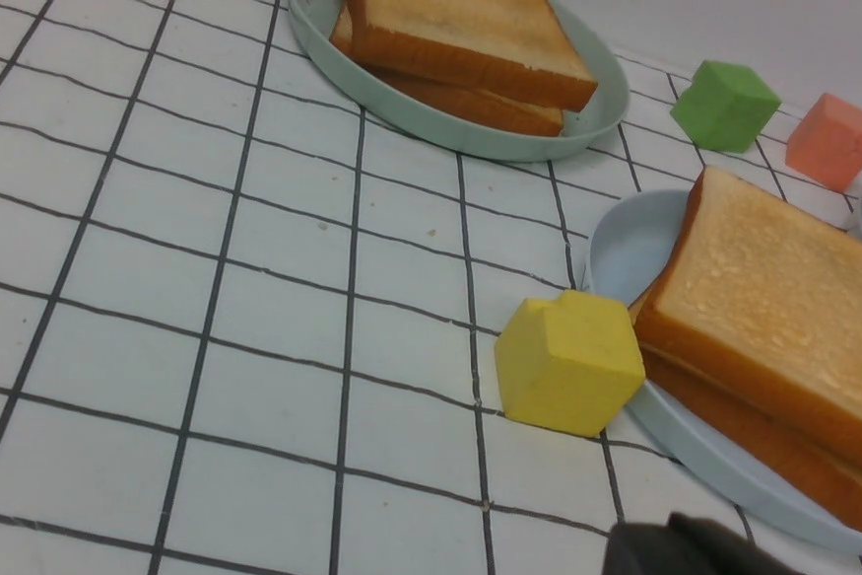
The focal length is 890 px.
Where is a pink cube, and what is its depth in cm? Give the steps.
Pixel: (836, 139)
Edges: (815, 178), (854, 106)
Span in the image = √((854 − 815)² + (178 − 106)²) = 82 px
True span ≈ 4.6 cm
Distance = focal length × true span / span in the image = 890 × 4.6 / 82 = 49.9 cm
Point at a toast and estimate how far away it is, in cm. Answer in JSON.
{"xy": [491, 45], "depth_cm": 41.3}
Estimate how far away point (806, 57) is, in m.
0.566
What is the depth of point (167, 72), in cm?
39.4
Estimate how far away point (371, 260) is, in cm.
34.4
